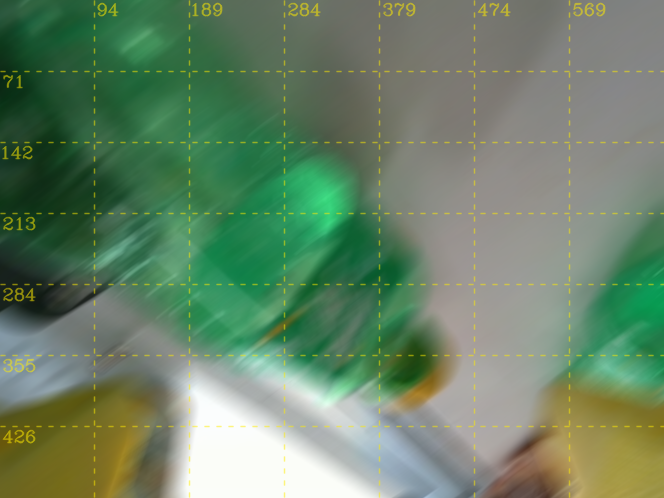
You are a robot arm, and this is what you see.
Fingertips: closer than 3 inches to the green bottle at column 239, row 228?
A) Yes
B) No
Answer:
A)
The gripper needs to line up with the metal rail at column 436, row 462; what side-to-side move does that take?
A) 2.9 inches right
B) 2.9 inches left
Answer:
A)
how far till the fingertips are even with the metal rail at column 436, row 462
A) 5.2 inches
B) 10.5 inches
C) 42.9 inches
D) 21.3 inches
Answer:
A)
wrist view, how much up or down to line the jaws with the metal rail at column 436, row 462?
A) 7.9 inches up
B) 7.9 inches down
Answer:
B)
